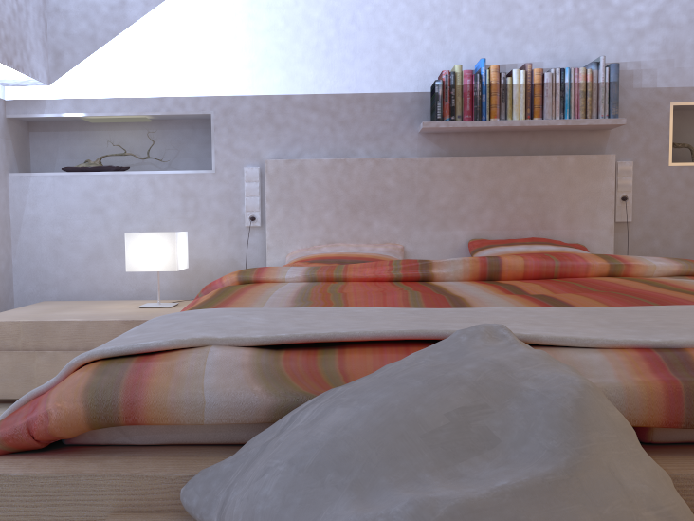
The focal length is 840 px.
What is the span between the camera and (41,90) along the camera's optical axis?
13.4 feet

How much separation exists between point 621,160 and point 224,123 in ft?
6.30

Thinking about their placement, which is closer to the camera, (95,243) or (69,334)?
(69,334)

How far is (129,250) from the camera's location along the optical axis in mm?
3589

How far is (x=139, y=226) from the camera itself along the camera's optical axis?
4.12 metres

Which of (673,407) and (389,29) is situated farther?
(389,29)

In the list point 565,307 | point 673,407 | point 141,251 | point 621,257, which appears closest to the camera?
point 673,407

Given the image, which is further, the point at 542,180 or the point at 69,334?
the point at 542,180

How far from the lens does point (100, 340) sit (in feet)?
10.5

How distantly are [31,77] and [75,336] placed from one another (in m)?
1.37

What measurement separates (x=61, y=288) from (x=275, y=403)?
323 centimetres

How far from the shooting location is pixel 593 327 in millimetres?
1454

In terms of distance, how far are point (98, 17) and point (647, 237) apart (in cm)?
286

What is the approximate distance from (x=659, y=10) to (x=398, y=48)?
48.6 inches

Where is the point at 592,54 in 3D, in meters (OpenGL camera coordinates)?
(1.16, 0.97, -4.09)

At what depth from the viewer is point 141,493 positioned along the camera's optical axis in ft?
3.65

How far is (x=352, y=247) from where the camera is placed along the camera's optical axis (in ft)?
13.0

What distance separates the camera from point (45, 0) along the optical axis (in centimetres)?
406

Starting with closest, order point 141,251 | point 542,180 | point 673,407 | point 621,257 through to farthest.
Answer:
point 673,407 < point 621,257 < point 141,251 < point 542,180

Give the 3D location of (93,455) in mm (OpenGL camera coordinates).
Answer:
(-369, -284, -1200)

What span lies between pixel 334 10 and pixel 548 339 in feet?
10.1

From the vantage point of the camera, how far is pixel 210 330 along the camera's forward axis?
1.36m

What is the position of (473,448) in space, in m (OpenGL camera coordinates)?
(0.14, -0.21, -0.96)
